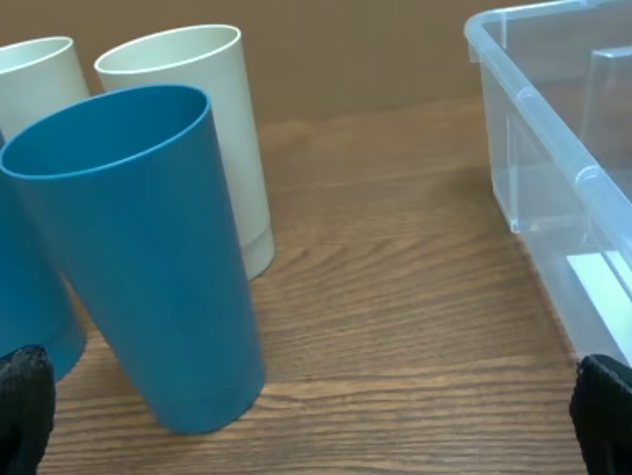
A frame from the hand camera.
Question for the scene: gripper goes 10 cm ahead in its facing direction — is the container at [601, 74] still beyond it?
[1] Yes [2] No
[1]
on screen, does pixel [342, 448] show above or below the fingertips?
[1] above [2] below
[2]
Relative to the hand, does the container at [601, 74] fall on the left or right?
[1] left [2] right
[2]
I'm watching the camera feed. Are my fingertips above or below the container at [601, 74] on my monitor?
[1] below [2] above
[1]
